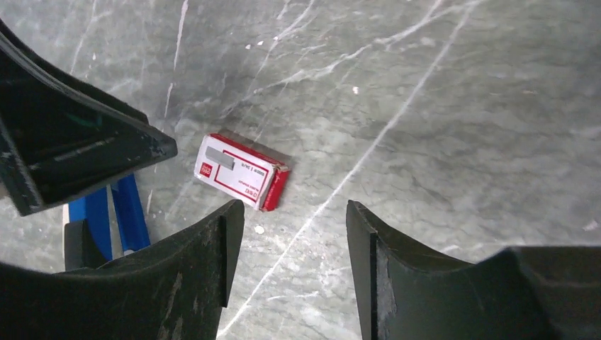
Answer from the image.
In the real world, the longest dimension of the small red-and-white staple box @ (232, 168) is about 7.5 cm.
The small red-and-white staple box @ (232, 168) measures 3.9 cm across.
